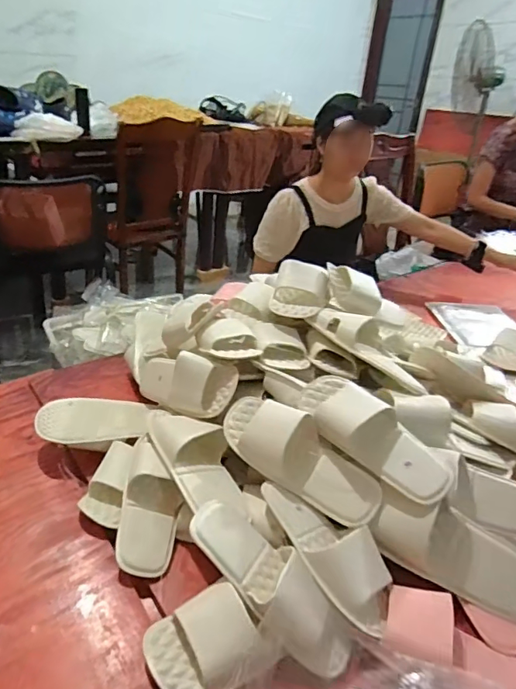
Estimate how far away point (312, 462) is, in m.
0.690
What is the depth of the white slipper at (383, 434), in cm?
71.4
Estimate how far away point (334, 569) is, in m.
0.617
